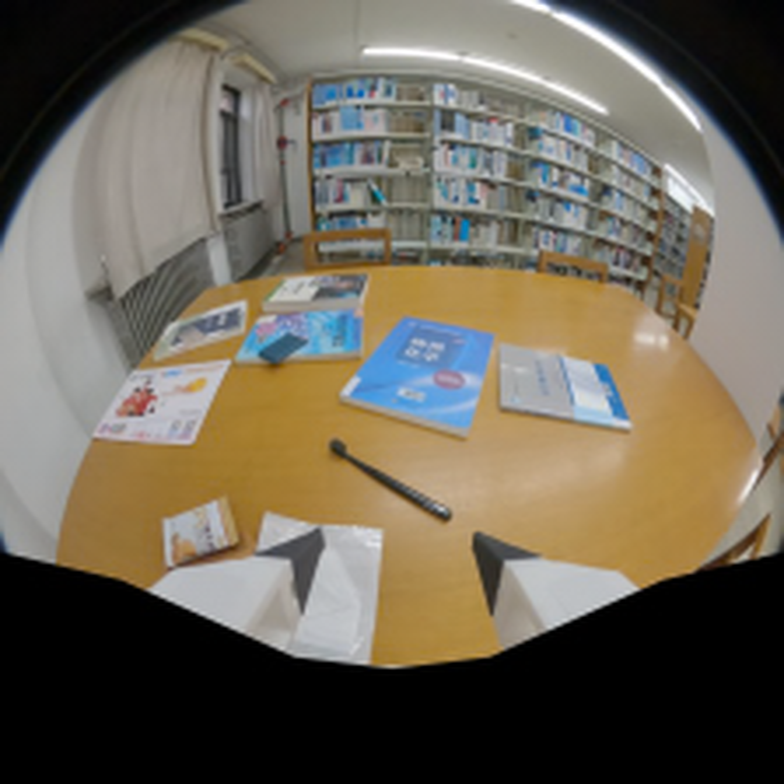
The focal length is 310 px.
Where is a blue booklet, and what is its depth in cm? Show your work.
Position in the image: (421, 372)
Edges: (373, 356), (481, 386)
Size in the image = sqrt((481 - 373)**2 + (386 - 356)**2) = 112 px
Physical size ~ 19.5 cm
Distance from the camera = focal length * physical size / size in the image = 310 * 19.5 / 112 = 54.0 cm
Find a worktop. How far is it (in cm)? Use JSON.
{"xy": [579, 491], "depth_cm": 34.2}
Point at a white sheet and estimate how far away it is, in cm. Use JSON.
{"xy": [344, 586], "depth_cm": 26.0}
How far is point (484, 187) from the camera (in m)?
2.026
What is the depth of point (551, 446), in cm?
40.4
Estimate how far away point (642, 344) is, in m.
0.647
